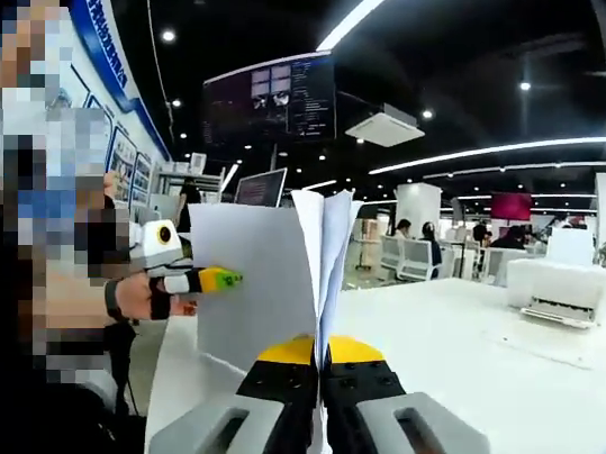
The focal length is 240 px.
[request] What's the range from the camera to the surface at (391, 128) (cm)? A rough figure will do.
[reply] 306 centimetres.
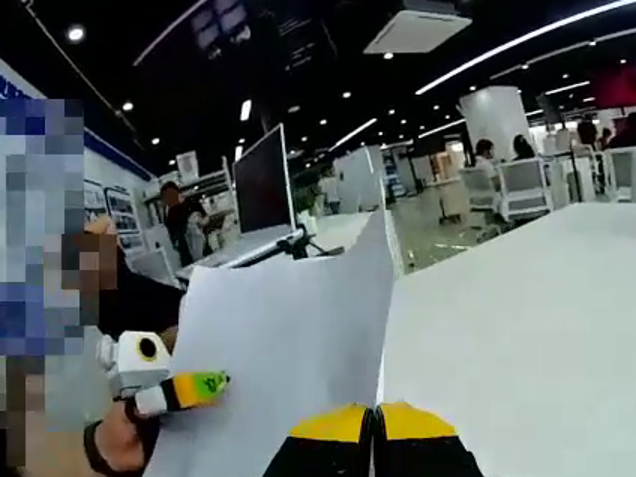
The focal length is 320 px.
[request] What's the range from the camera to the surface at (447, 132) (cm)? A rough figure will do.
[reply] 476 centimetres.
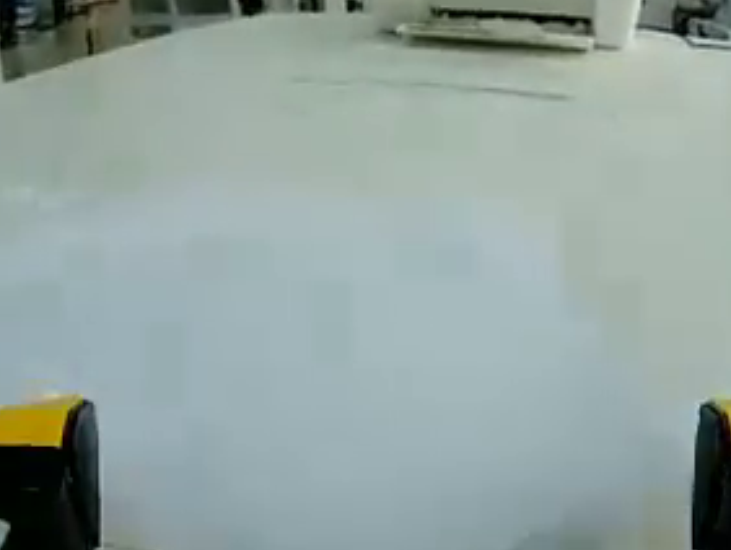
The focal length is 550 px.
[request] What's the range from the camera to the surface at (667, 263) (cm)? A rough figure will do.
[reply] 20 centimetres.
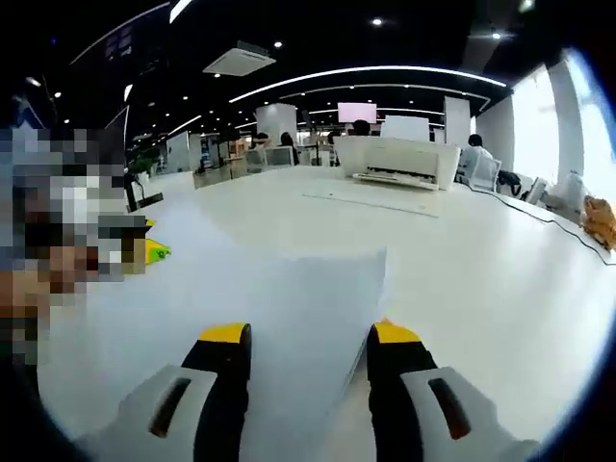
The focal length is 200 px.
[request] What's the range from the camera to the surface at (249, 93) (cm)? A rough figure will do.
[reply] 396 centimetres.
